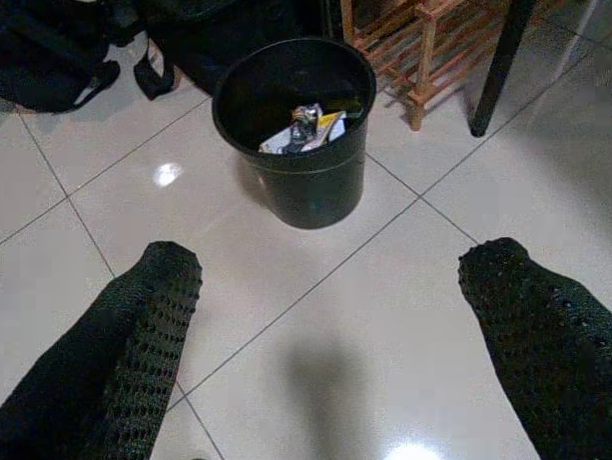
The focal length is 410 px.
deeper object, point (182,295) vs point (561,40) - point (561,40)
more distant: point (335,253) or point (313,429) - point (335,253)
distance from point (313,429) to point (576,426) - 64.2 centimetres
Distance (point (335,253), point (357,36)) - 47.3 centimetres
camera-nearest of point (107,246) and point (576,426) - point (576,426)
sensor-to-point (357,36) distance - 86.5 centimetres
